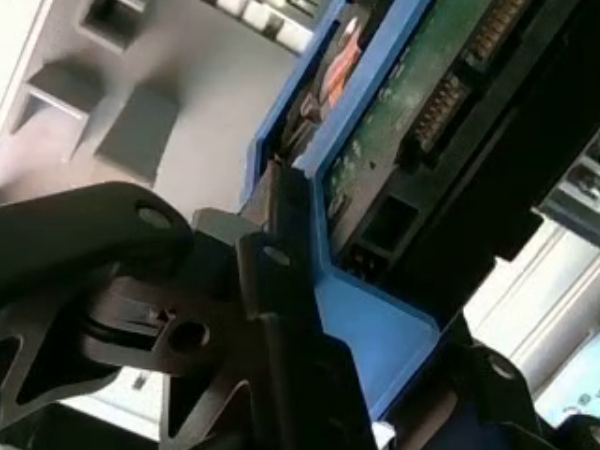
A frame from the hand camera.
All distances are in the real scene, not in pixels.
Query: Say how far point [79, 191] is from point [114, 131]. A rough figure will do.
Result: 11 in
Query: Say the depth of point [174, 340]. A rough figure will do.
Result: 4 in
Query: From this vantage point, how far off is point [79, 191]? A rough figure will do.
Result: 4 in
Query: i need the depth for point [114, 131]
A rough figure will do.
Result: 14 in
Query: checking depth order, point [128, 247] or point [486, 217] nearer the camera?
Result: point [128, 247]
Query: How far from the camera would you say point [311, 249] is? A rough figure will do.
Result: 5 in
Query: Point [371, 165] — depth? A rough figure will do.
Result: 5 in
